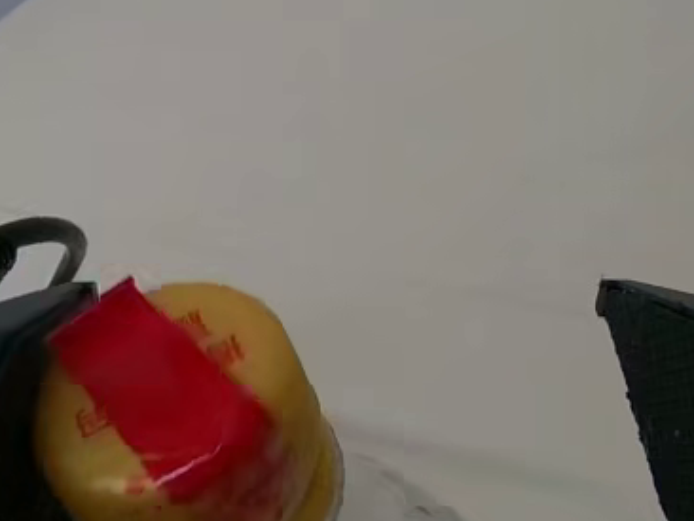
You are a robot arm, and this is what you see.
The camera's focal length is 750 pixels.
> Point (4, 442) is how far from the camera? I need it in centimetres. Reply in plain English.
Relative to the camera, point (4, 442) sits at a depth of 6.7 cm.
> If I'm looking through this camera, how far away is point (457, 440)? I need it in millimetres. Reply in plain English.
Measured from the camera, point (457, 440) is 273 mm away.
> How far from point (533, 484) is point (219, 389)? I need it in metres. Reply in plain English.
Between point (219, 389) and point (533, 484), the distance is 0.205 m.
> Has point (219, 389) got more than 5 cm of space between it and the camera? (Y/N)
Y
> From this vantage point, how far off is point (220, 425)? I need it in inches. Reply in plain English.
The camera sees point (220, 425) at a depth of 2.8 in.
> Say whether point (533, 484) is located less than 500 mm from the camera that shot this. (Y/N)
Y
